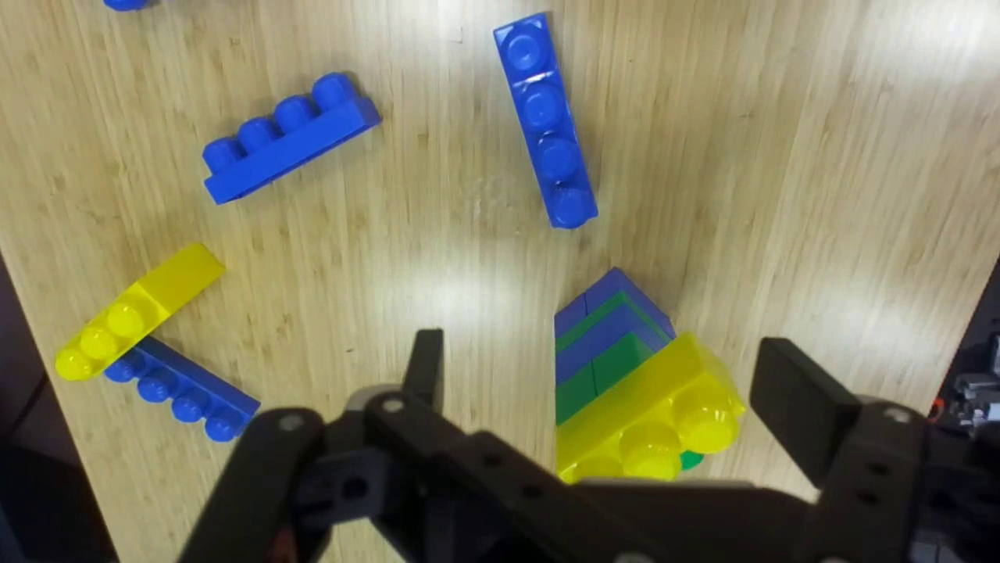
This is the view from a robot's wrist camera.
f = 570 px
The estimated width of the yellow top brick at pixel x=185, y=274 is 3.0 cm.
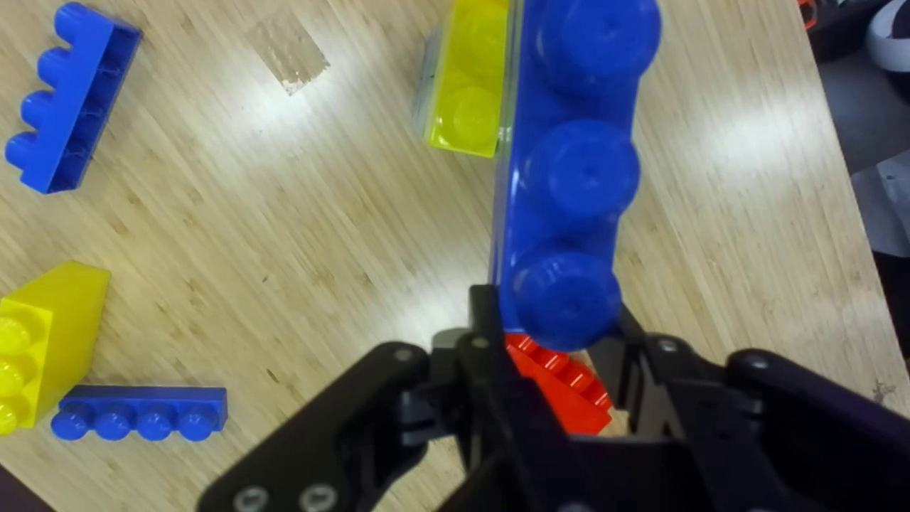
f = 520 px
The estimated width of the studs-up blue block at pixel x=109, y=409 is 3.9 cm.
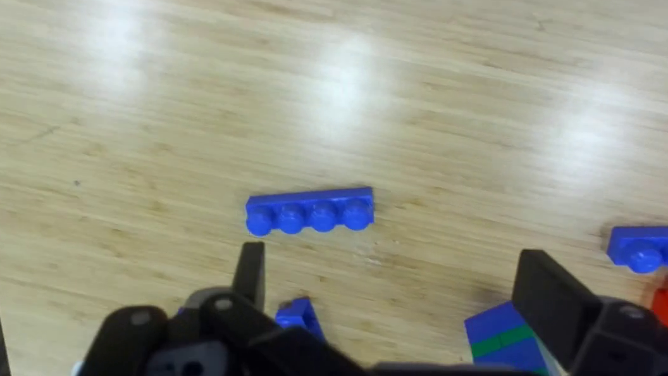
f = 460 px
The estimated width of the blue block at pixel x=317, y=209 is 3.5 cm.
